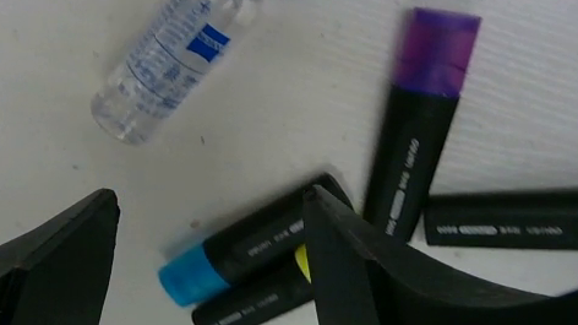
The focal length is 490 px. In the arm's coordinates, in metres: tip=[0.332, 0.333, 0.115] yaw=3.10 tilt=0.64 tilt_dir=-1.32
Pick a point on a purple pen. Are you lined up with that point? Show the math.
Purple pen: at (437, 45)
Where the gripper would land if lowered vertically: (253, 129)
Gap right in the image ~ 0.075 m
Gap up in the image ~ 0.040 m
Image right, in the arm's axes = (cos(yaw), sin(yaw)) = (cos(3.10), sin(3.10)) = (-0.999, 0.042)
Image up, in the arm's axes = (-sin(yaw), cos(yaw)) = (-0.042, -0.999)
Move = gap right * image right + gap up * image up = 0.075 * (-0.999, 0.042) + 0.040 * (-0.042, -0.999) = (-0.077, -0.037) m
Target = tip + move = (0.332, 0.333) + (-0.077, -0.037) = (0.255, 0.296) m
Distance to move = sqrt((-0.077)**2 + (-0.037)**2) = 0.085 m
Lined up (within 0.02 m)? 0.085 >= 0.02, so no
